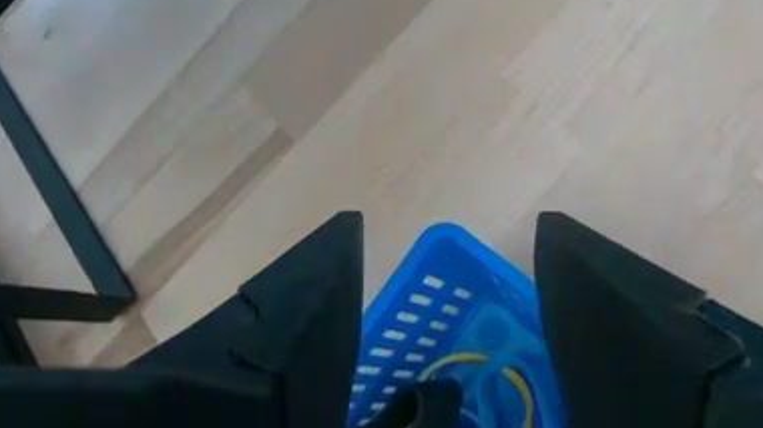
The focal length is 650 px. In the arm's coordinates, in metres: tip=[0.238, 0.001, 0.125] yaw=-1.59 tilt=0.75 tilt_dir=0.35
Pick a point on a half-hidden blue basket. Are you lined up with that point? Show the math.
Half-hidden blue basket: at (454, 304)
Spot straight below the gripper: (518, 287)
Gap right in the picture ≈ -0.029 m
Gap up in the picture ≈ -0.001 m
Picture right, in the arm's axes = (cos(yaw), sin(yaw)) = (cos(-1.59), sin(-1.59)) = (-0.019, -1.000)
Picture up, in the arm's axes = (-sin(yaw), cos(yaw)) = (1.000, -0.019)
Move = gap right × picture right + gap up × picture up = -0.029 × (-0.019, -1.000) + (-0.001) × (1.000, -0.019) = (0.000, 0.029) m
Target = tip + move = (0.238, 0.001) + (0.000, 0.029) = (0.238, 0.030) m
Length of the move = √(0.000² + 0.029²) = 0.029 m
Lined up (within 0.02 m)? 0.029 ≥ 0.02, so no
